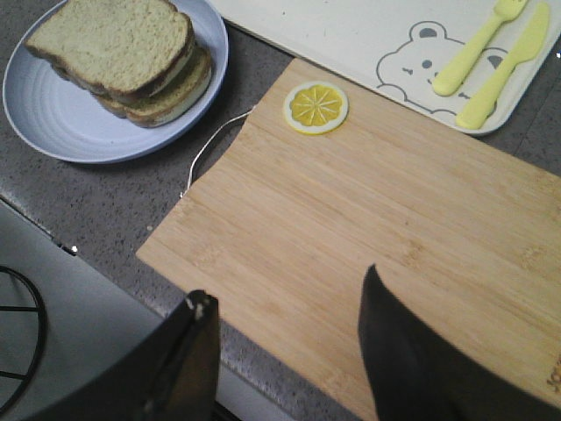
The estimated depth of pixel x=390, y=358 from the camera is 8.5 cm.
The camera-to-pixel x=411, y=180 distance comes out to 35.4 cm.
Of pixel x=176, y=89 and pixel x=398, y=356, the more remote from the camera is pixel x=176, y=89.
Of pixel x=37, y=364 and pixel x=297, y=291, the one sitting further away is pixel x=37, y=364.
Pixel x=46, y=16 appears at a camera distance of 46.3 cm.
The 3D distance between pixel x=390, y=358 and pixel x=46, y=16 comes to 51.6 cm.
